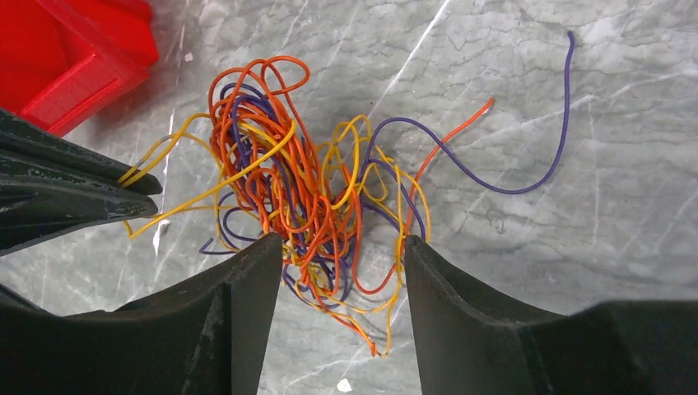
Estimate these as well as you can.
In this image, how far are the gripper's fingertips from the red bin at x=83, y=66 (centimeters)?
21.1cm

